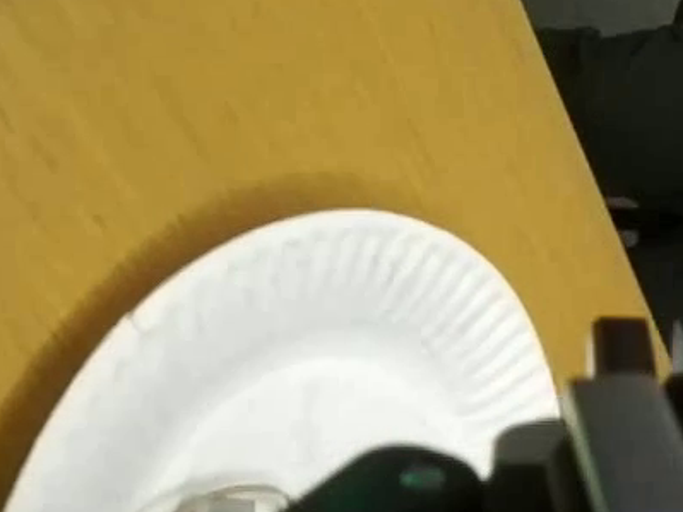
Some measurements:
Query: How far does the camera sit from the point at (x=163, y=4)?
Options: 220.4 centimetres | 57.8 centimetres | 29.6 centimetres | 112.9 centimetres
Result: 29.6 centimetres
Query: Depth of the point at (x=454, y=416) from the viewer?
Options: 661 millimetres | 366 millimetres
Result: 366 millimetres
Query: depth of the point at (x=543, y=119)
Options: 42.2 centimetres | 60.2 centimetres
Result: 42.2 centimetres
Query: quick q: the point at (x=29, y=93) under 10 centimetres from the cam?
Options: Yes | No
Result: No
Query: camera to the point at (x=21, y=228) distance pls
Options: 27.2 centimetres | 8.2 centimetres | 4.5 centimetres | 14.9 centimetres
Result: 27.2 centimetres
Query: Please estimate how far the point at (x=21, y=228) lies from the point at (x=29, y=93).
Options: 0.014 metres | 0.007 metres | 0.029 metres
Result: 0.029 metres
